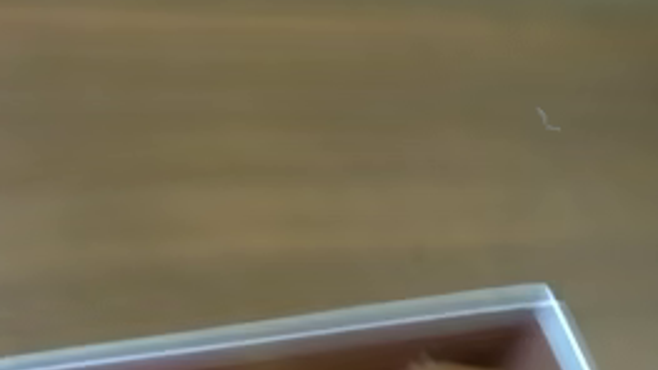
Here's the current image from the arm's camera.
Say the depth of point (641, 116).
The depth is 49.9 cm.
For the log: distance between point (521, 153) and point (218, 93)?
Straight line: 16.9 cm.
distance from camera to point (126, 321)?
Maybe 35.0 cm.
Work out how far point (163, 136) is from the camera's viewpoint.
Roughly 42.2 cm.
